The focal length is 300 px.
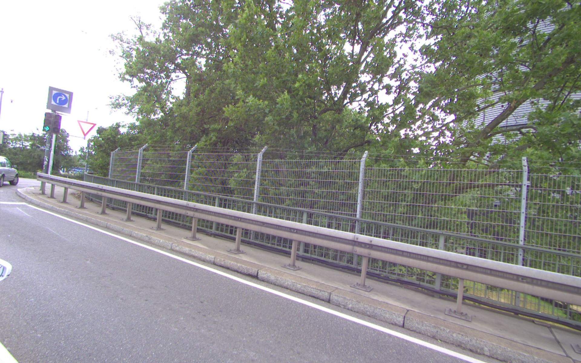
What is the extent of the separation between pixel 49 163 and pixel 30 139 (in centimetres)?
439

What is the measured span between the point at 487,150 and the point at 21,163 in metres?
54.5

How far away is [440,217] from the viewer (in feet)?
18.6

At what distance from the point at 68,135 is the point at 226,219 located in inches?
1963

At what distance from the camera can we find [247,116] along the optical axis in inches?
359

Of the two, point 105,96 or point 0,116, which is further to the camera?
point 0,116

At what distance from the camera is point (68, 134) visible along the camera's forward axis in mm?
44389

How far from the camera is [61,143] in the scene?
42.4 metres

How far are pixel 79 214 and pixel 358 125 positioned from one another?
26.0ft

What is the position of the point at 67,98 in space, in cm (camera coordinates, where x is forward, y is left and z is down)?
(1395, 1048, -409)

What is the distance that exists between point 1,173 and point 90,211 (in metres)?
8.90

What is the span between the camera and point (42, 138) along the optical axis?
41385 mm

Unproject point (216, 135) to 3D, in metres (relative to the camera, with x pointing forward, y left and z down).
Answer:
(11.20, 2.83, -1.94)

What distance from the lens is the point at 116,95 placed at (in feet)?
64.1

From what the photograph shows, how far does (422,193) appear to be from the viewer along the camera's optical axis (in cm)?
568

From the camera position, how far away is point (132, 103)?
18630 millimetres

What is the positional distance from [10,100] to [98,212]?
21.9 m

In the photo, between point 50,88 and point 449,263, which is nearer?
point 449,263

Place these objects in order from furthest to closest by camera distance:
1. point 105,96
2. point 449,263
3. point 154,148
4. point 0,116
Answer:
point 0,116
point 105,96
point 154,148
point 449,263

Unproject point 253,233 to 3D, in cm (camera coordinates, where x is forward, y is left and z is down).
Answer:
(698, 90, 99)

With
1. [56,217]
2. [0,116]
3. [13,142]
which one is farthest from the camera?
[13,142]

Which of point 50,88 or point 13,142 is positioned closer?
point 50,88

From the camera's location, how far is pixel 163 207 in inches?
284
